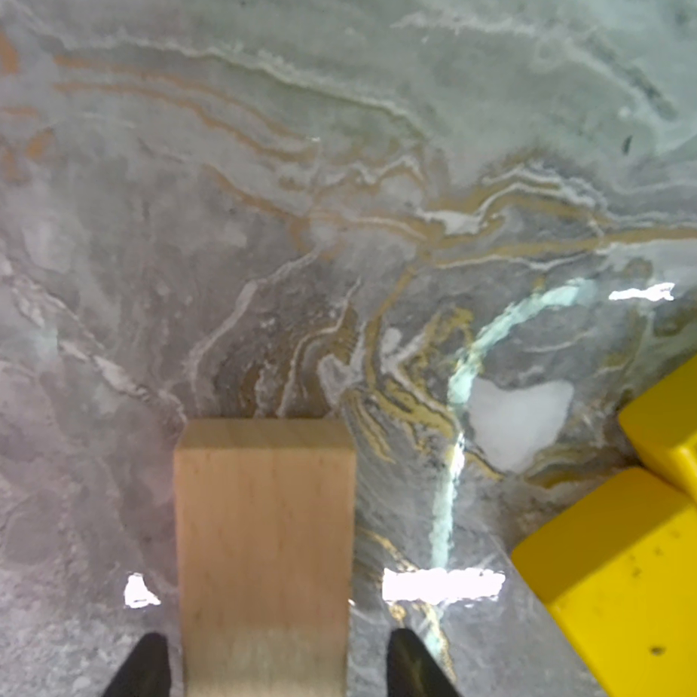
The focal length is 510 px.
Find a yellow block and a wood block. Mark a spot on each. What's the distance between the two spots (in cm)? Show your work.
Yellow block: pixel (624, 564), depth: about 8.7 cm
Wood block: pixel (262, 473), depth: about 8.0 cm
Difference across the image: about 6.4 cm
Depth difference = 8.7 - 8.0 = 0.7 cm
Distance = sqrt(difference across the image^2 + depth difference^2) = sqrt(6.4^2 + 0.7^2) = 6.4 cm
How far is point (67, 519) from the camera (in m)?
0.097
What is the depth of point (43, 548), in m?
0.099
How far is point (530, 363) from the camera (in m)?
0.093
